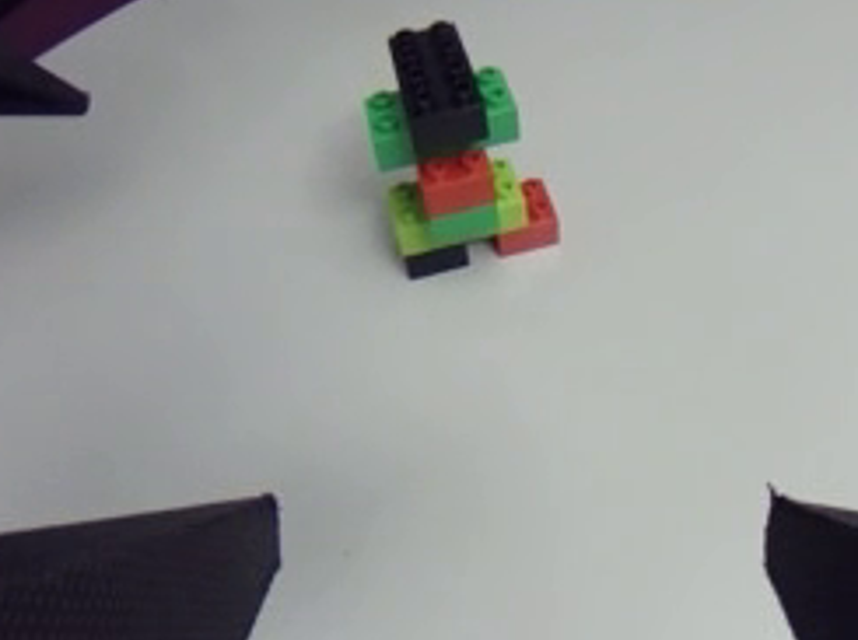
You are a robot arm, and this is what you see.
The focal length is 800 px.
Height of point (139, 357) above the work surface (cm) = 0
